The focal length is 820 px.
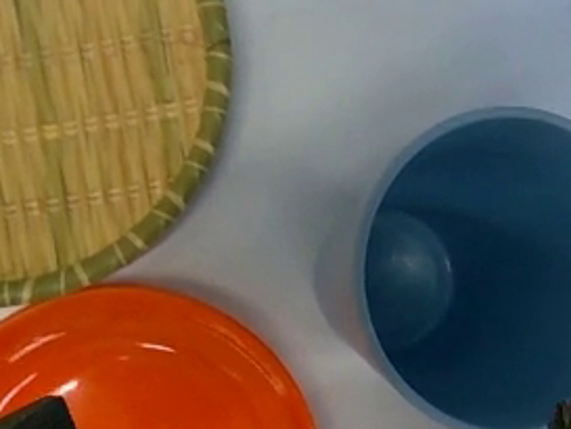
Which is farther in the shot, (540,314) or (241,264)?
(241,264)

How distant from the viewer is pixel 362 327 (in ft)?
0.68

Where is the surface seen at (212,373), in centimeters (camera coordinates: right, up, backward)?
(-2.8, -6.1, -31.1)

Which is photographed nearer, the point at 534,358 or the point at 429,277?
the point at 534,358

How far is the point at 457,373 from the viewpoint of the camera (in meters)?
0.28

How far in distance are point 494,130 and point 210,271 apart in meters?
0.14

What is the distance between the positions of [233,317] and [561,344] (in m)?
0.13

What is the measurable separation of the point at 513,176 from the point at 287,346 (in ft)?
0.39

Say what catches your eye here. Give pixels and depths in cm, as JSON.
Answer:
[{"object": "blue cup", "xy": [509, 273], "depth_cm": 29.1}]

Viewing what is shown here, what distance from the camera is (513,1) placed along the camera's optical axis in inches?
13.98

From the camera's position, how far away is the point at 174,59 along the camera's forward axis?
316 millimetres

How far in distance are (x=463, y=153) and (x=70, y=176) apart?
5.76 inches

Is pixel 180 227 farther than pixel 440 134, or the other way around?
pixel 180 227

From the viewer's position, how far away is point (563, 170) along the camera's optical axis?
0.769ft

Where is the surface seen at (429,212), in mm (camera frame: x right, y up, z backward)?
(57, 0, -326)

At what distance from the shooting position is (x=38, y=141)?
312 mm

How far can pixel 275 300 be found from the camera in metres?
0.33

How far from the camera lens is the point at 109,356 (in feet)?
1.01
